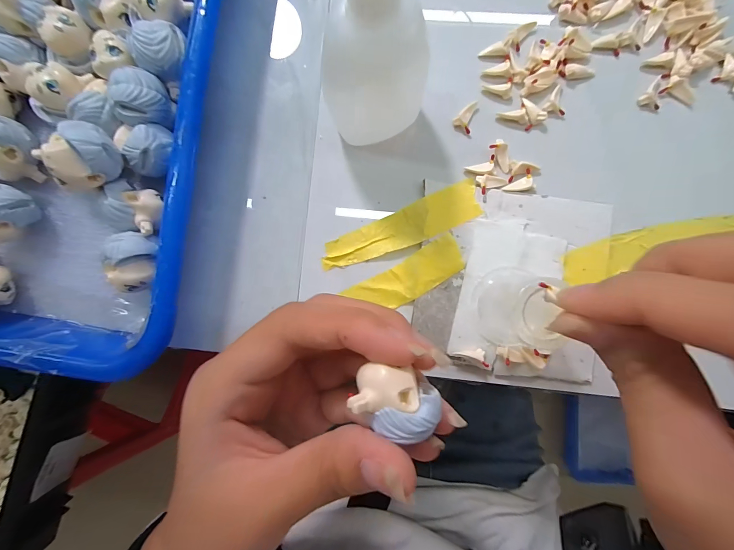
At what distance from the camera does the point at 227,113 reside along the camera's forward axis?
0.16m

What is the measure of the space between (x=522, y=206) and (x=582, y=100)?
6.4cm

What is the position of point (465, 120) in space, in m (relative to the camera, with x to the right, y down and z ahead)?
(0.050, -0.079, 0.160)

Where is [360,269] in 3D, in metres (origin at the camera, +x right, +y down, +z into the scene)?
(-0.003, -0.003, 0.162)

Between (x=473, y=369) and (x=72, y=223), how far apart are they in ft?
0.71

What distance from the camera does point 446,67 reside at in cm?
16.5

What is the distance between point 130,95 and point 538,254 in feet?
0.65

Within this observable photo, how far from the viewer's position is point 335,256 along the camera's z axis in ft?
0.53

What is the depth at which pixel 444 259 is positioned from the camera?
156 millimetres

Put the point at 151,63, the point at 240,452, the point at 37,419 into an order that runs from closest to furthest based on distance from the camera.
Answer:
the point at 240,452 → the point at 151,63 → the point at 37,419

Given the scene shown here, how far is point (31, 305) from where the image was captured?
6.24 inches

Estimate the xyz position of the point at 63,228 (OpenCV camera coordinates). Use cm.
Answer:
(-15.5, -2.4, 16.0)

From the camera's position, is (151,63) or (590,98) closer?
(151,63)

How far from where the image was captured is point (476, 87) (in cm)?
16.3

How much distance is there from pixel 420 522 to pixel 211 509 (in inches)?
8.12

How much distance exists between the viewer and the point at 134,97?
0.13 m

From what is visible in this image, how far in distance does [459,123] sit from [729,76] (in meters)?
0.14

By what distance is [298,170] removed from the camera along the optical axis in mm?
166

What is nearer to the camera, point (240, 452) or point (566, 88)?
point (240, 452)

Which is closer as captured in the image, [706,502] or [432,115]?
[706,502]

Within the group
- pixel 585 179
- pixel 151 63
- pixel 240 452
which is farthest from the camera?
pixel 585 179

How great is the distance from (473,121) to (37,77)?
201 millimetres

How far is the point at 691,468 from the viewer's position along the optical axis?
0.08 meters
